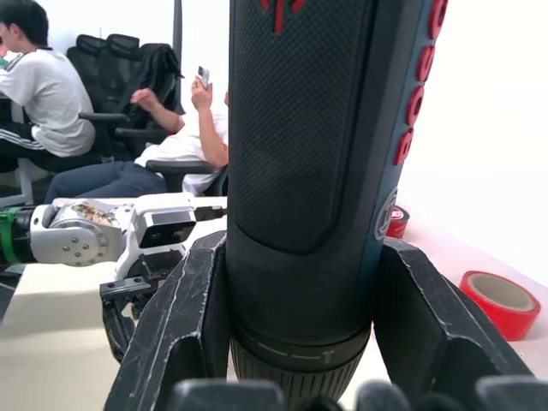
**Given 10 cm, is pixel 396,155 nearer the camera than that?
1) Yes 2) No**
1

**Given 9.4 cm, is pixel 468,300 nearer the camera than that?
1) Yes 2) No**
1

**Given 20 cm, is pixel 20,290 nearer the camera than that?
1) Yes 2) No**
2

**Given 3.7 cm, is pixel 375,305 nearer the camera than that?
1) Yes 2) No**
2

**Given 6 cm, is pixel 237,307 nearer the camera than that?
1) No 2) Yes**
1

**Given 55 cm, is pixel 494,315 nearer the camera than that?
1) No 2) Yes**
2

